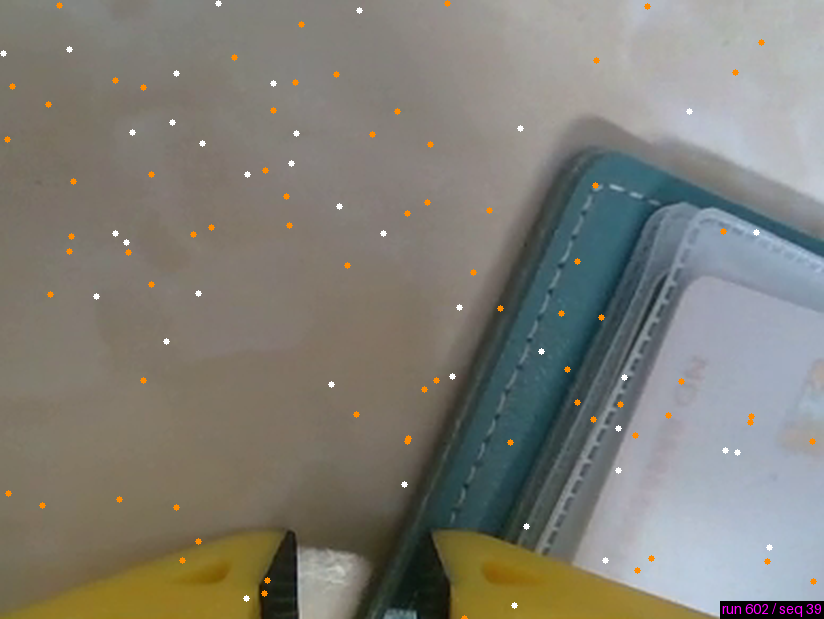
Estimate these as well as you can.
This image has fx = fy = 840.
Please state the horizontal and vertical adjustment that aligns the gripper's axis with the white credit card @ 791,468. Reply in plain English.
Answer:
That's 5.2cm right and 0.6cm up.
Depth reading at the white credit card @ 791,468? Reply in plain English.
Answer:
Its depth is about 10.0cm.
